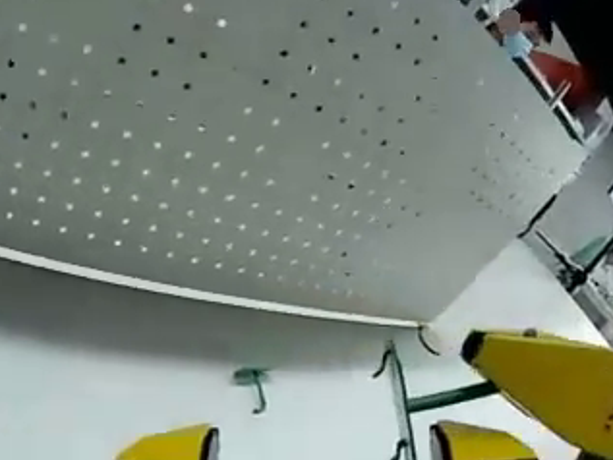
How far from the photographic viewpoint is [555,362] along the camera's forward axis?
0.08 meters

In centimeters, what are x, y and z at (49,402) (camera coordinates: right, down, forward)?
(-19.1, 12.6, 23.8)

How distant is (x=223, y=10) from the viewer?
0.24m

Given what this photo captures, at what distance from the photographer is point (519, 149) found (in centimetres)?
42.7

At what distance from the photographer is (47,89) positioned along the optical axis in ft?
0.76

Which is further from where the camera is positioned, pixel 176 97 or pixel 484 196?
pixel 484 196

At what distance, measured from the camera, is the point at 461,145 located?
39.3cm

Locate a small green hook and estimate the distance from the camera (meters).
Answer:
[254,379], 0.372 meters

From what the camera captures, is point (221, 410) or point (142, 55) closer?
point (142, 55)

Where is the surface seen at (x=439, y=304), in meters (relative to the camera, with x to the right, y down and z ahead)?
(0.209, 0.117, 0.610)

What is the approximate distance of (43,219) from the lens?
0.969 feet

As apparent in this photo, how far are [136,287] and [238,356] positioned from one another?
123mm

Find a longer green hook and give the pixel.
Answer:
[405, 406]

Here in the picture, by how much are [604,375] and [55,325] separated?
358mm

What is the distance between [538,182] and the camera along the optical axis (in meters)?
0.48

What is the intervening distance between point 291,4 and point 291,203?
7.10 inches

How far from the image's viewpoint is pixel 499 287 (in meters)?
1.06

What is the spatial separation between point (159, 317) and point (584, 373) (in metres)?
0.36

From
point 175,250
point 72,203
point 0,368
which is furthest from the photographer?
point 175,250
